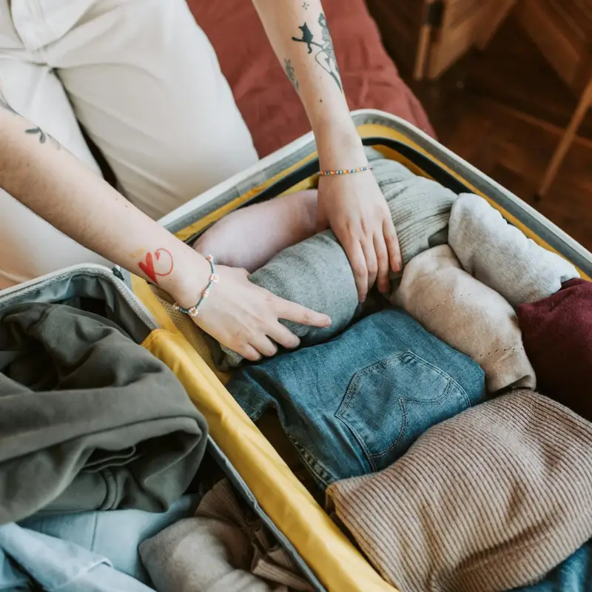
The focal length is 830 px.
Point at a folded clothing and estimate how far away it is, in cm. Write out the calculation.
Location: (357, 393)
Endpoints: (249, 415), (482, 371)
Span in the image = sqrt((482 - 249)^2 + (415 - 371)^2) = 237 px
Actual span ≈ 25.7 cm
Depth = focal length * actual span / span in the image = 830 * 25.7 / 237 = 90.0 cm
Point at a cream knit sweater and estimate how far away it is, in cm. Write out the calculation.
Location: (466, 317)
Endpoints: (411, 260), (534, 385)
Span in the image = sqrt((534 - 411)^2 + (385 - 260)^2) = 175 px
Actual span ≈ 19.8 cm
Depth = focal length * actual span / span in the image = 830 * 19.8 / 175 = 93.9 cm
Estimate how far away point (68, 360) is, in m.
0.838
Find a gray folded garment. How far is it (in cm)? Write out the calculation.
Location: (329, 261)
Endpoints: (218, 363), (438, 183)
Span in the image = sqrt((438 - 218)^2 + (363 - 183)^2) = 284 px
Actual span ≈ 33.9 cm
Depth = focal length * actual span / span in the image = 830 * 33.9 / 284 = 99.1 cm
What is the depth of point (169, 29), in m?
1.165
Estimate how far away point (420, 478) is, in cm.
81.1
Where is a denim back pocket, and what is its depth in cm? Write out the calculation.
Location: (398, 405)
Endpoints: (351, 430), (450, 377)
Span in the image = sqrt((450 - 351)^2 + (430 - 377)^2) = 112 px
Actual span ≈ 12.0 cm
Depth = focal length * actual span / span in the image = 830 * 12.0 / 112 = 88.9 cm
